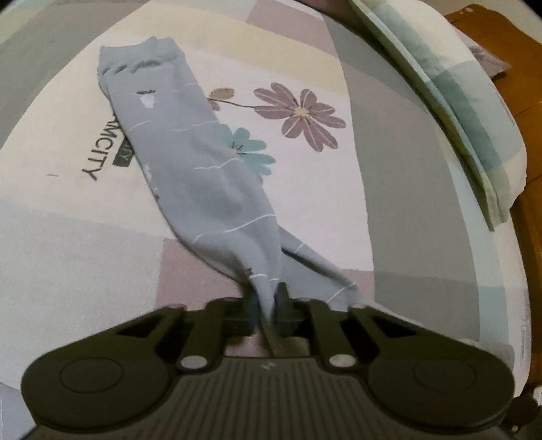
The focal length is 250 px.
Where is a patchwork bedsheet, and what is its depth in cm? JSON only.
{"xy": [358, 168], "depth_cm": 26.0}
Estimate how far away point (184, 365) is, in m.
0.059
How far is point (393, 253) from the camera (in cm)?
23.4
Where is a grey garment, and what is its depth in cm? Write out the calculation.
Position in the image: (213, 202)
Edge pixels: (167, 221), (244, 164)
Size in the image = √((244 - 167)² + (221 - 164)²) = 96 px
Physical size ≈ 6.3 cm
Depth = focal length · physical size / size in the image = 250 · 6.3 / 96 = 16.4 cm
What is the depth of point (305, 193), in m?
0.216
